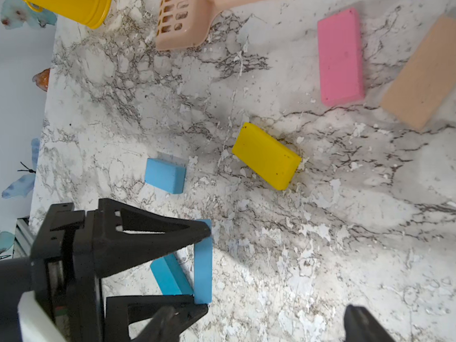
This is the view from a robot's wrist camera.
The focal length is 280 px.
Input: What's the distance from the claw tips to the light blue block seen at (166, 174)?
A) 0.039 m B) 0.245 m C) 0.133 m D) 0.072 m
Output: B
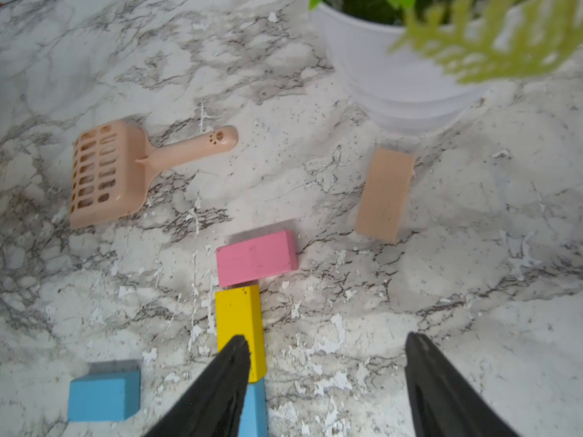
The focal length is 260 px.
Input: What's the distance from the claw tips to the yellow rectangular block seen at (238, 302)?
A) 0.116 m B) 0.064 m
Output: A
